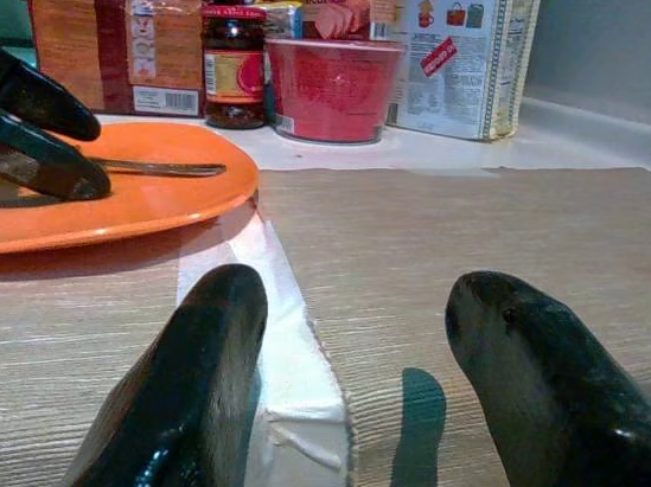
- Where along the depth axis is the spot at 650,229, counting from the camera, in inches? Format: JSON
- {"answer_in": 10.4}
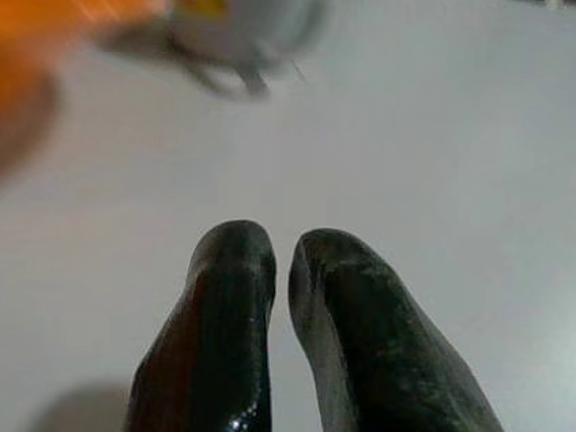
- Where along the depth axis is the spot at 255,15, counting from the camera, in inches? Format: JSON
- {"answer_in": 10.7}
